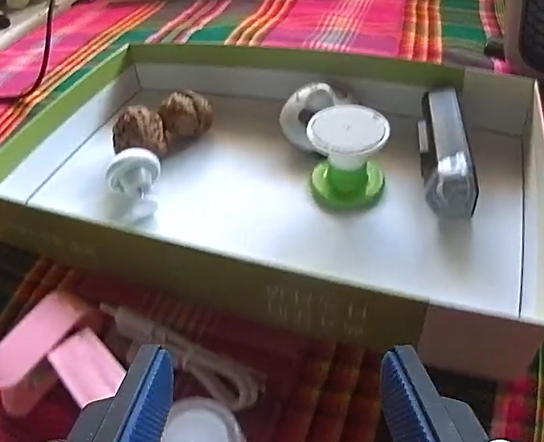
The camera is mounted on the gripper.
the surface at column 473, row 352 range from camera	0.138m
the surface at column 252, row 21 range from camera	0.381m
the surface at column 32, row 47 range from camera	0.421m
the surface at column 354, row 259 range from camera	0.189m
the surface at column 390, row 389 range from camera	0.108m
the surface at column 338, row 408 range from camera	0.147m
